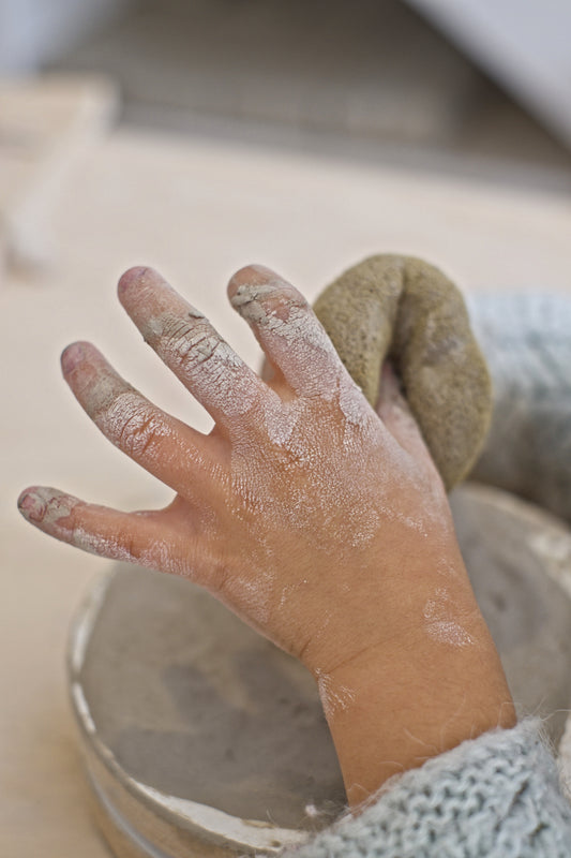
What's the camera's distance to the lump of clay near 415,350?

295 mm.

